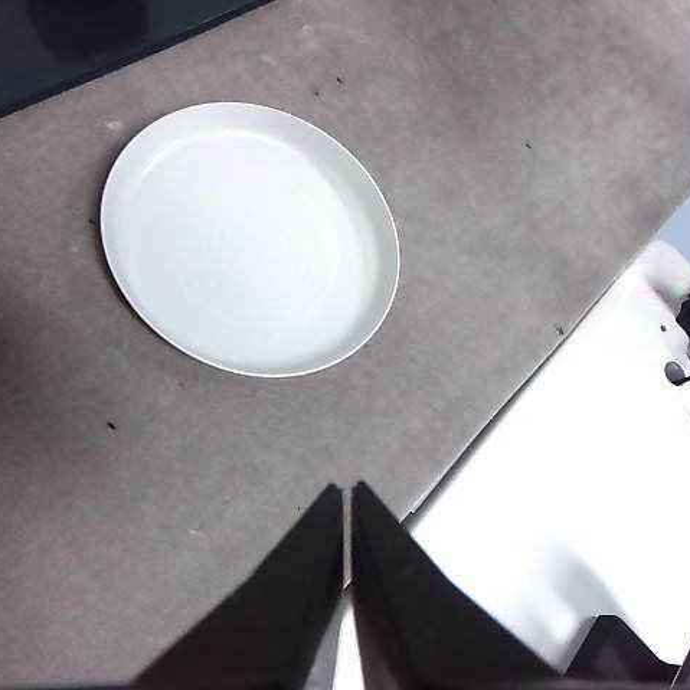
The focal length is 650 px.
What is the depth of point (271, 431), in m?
0.385
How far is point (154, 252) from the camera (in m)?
0.389
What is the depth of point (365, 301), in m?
0.428
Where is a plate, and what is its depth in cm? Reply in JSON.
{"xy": [252, 239], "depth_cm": 41.6}
